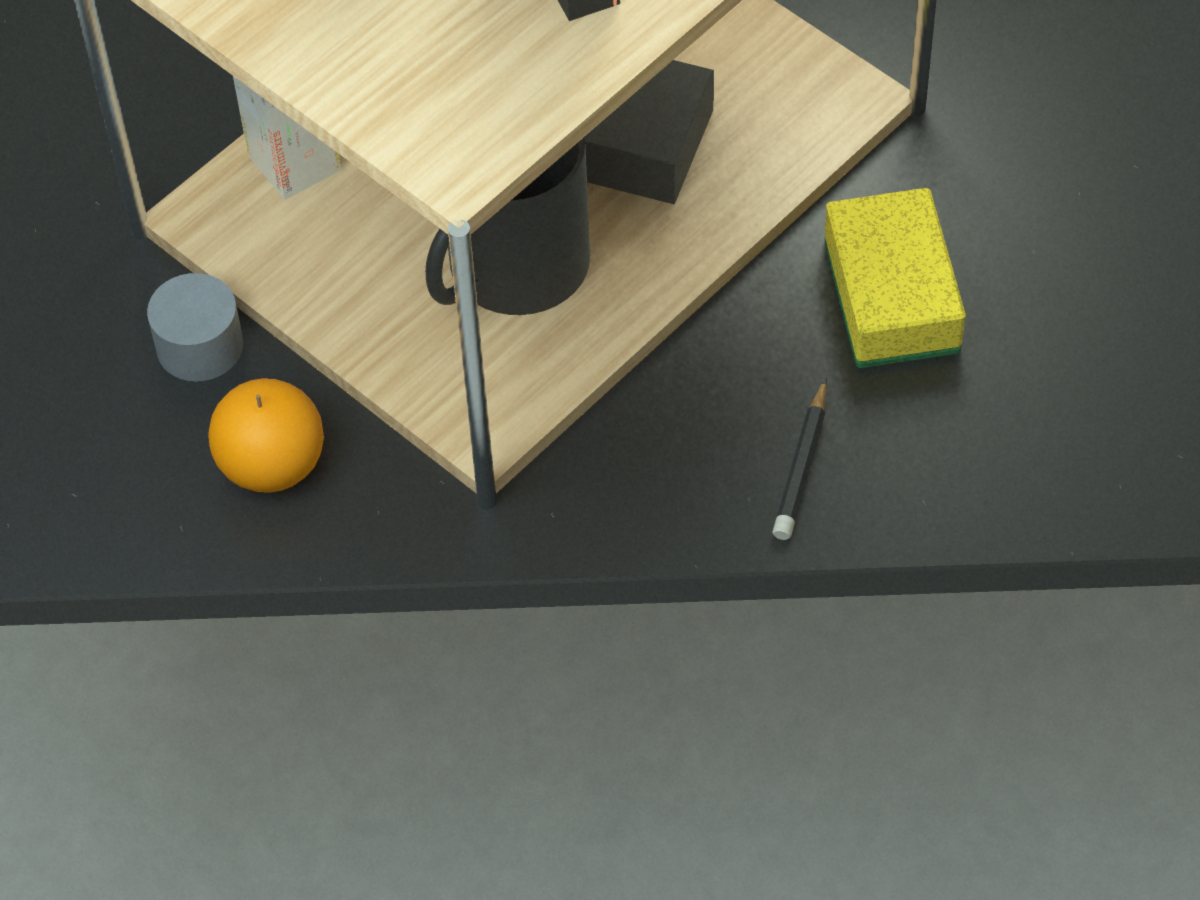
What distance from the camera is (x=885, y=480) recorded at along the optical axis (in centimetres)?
181.0

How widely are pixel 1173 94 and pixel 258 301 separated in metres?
0.59

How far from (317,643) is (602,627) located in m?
0.26

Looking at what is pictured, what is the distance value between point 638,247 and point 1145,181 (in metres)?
0.32

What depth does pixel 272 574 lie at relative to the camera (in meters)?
1.78

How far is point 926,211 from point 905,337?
8.6 cm

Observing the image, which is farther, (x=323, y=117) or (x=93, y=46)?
(x=93, y=46)

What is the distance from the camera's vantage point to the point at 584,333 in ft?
6.09

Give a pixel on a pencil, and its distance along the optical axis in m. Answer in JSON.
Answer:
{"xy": [801, 466], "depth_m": 1.805}

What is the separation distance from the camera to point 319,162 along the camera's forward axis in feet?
6.27

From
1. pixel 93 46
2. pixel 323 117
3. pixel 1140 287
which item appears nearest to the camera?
pixel 323 117

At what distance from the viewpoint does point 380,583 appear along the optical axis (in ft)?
5.84

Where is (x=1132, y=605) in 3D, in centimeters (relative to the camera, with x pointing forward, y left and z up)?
(278.9, -47.8, -14.0)

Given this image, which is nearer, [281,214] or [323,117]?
[323,117]

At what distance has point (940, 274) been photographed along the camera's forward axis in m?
1.84

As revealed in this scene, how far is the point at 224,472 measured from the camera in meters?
1.79

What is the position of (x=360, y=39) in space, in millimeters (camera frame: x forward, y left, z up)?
(1661, 128, 220)

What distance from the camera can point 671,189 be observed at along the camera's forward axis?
1896 millimetres
